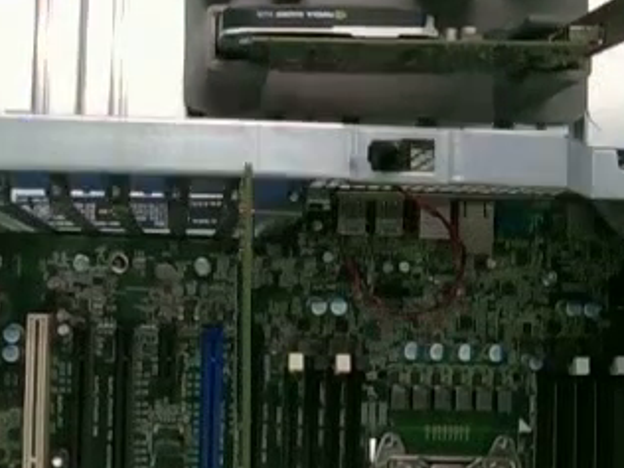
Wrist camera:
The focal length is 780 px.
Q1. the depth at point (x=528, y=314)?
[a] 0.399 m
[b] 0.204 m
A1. a

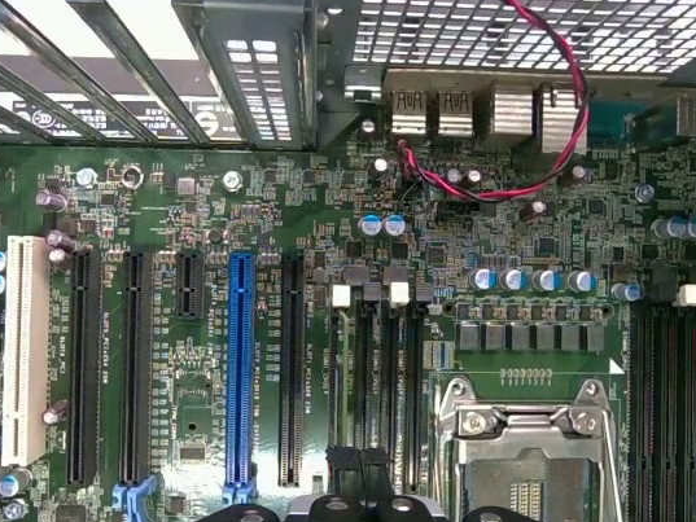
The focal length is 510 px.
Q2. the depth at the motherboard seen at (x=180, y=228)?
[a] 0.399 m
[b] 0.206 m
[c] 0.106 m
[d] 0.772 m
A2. b

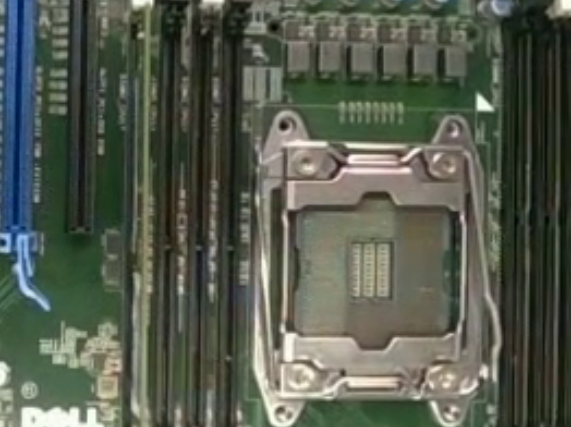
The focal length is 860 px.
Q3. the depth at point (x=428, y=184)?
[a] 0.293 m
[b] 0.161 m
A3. a

